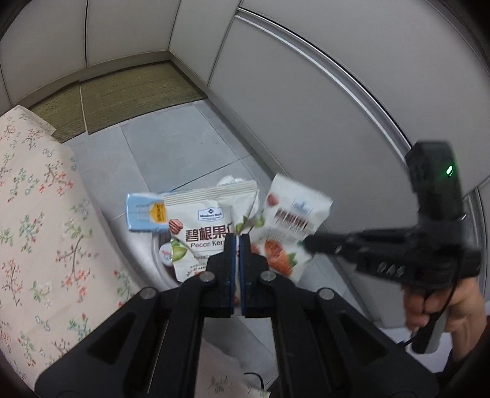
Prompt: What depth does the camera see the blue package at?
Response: About 222 millimetres

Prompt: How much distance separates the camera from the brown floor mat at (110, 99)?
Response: About 528 millimetres

